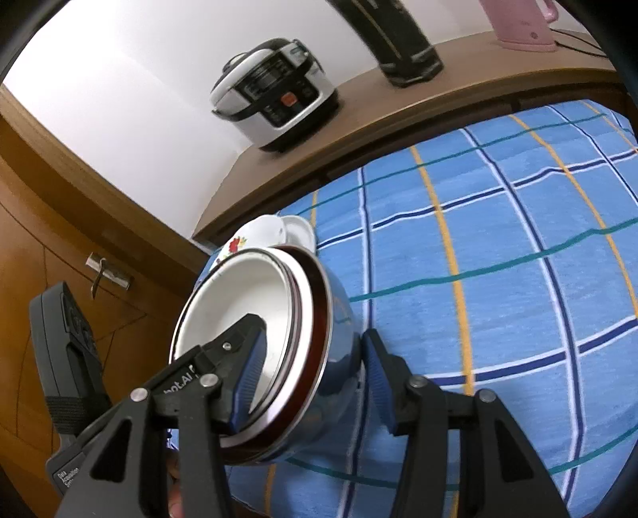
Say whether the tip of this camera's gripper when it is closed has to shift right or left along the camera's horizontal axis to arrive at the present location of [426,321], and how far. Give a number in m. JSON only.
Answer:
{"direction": "right", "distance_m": 0.085}

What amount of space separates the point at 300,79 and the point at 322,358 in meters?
0.432

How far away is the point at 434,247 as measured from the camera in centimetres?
19.3

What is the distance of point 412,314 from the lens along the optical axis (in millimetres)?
177

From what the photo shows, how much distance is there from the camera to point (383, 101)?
30.7 cm

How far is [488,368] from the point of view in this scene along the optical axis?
119 millimetres

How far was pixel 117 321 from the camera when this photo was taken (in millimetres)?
509

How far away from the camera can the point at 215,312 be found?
165mm

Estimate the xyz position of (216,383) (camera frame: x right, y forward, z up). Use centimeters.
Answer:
(-3.2, 7.2, -3.7)

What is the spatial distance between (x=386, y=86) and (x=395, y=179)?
247 mm

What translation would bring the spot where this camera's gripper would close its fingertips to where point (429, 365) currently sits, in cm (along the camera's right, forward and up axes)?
(8.2, 1.8, -2.9)

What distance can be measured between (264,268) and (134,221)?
1.596ft

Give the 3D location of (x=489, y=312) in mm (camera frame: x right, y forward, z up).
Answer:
(126, 137, -28)

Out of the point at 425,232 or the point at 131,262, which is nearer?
the point at 425,232

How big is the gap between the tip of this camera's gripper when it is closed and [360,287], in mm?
107

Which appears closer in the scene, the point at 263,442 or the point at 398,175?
the point at 263,442

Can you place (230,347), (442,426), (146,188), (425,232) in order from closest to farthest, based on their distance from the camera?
(442,426) → (230,347) → (425,232) → (146,188)

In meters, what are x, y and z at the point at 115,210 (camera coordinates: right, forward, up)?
(-0.432, 0.397, 0.136)

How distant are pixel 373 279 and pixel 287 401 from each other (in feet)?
0.517

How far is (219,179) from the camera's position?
0.676 meters

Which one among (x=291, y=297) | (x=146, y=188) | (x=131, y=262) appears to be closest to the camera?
(x=291, y=297)

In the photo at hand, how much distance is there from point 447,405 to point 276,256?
4.12 inches

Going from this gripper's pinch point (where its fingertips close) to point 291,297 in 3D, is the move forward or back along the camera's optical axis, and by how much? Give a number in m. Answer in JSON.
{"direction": "back", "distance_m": 0.025}

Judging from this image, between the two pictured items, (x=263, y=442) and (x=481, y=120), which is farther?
(x=481, y=120)

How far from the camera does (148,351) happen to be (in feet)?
1.860

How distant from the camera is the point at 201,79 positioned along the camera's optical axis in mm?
526

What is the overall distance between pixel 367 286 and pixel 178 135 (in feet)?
2.322
